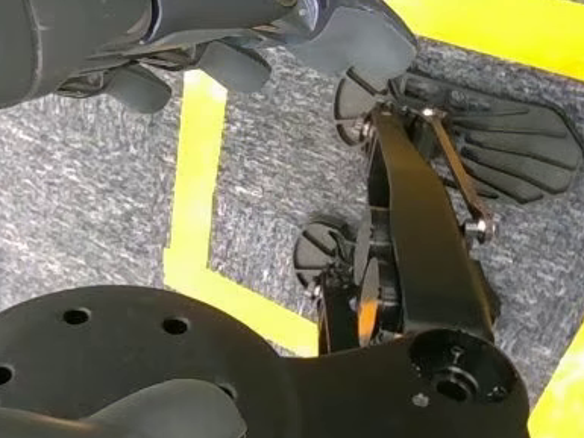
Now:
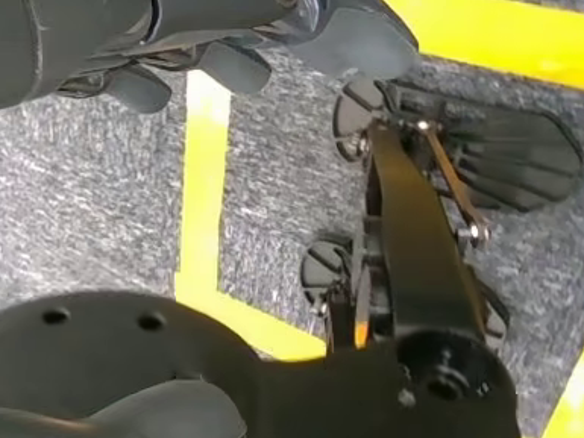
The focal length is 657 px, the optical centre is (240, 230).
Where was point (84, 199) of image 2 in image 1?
[73, 170]
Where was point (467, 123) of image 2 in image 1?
[471, 112]
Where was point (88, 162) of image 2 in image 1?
[79, 133]
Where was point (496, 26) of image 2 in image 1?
[506, 15]
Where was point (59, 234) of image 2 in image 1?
[46, 204]
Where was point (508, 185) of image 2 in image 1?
[509, 176]
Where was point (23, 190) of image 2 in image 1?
[10, 158]
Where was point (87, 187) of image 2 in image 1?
[77, 158]
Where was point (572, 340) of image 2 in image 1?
[562, 331]
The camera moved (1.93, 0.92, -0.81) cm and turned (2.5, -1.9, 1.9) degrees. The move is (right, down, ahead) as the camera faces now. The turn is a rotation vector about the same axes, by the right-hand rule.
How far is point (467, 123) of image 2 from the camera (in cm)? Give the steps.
Same point in image 1: (471, 112)
Lens distortion: small
Corrected for the turn = (471, 112) rotated by (-2.5, 1.9, -1.9) degrees = (490, 132)
Parallax in x = 490 - 467 = 23 px
Pixels from centre = 490 - 240 = 250 px
Depth = (focal length * move right - pixels from centre * move ahead) / parallax = (657 * 1.93 - 250 * (-0.81)) / 23 = (1268.01 - (-202.5)) / 23 = 1470.51 / 23 = 63.9 cm
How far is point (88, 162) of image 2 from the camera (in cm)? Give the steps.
Same point in image 1: (79, 133)
Lens distortion: small
Corrected for the turn = (79, 133) rotated by (-2.5, 1.9, -1.9) degrees = (100, 168)
Parallax in x = 100 - 88 = 12 px
Pixels from centre = 100 - 240 = -140 px
Depth = (focal length * move right - pixels from centre * move ahead) / parallax = (657 * 1.93 - (-140) * (-0.81)) / 12 = (1268.01 - 113.4) / 12 = 1154.61 / 12 = 96.2 cm
